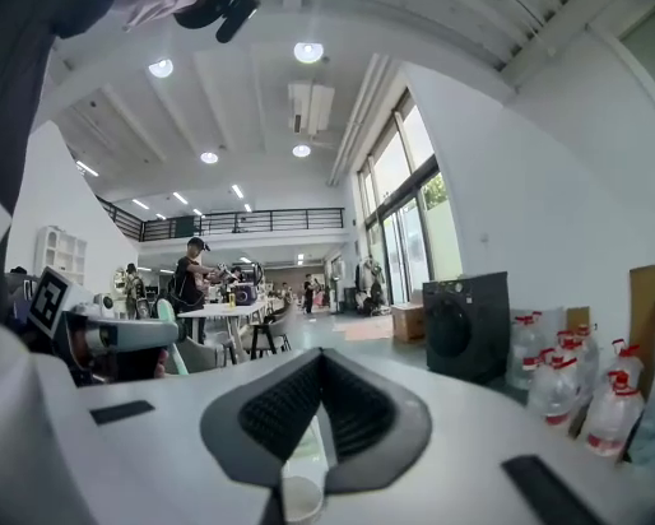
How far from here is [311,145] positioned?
5862 millimetres

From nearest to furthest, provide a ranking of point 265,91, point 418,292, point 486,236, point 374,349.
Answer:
point 486,236 < point 374,349 < point 418,292 < point 265,91

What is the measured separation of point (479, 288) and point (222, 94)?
20.749 feet

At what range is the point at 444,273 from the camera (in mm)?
2883

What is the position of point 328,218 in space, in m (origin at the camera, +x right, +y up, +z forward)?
(0.023, 1.472, 6.308)

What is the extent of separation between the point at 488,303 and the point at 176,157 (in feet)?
28.980

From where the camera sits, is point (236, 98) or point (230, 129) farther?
point (230, 129)

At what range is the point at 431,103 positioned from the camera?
2100mm

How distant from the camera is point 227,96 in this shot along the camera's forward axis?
3599 mm

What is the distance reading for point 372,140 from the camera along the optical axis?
4605 millimetres

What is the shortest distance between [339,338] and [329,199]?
473.0 cm

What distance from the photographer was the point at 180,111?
365.7 centimetres

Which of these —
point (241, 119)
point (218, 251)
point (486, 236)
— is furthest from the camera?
point (218, 251)

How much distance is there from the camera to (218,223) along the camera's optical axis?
6022 millimetres

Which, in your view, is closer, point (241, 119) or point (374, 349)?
point (374, 349)

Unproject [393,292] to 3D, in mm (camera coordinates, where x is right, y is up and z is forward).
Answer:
(1654, -767, 4715)

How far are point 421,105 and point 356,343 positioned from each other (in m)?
3.908

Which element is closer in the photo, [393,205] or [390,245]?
[393,205]

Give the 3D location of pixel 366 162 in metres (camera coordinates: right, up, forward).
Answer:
(1.236, 3.132, 5.518)

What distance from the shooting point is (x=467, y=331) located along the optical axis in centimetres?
121.6

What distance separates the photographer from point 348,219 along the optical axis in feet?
20.469

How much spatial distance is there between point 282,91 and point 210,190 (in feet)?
13.192

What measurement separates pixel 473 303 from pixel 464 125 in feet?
6.836
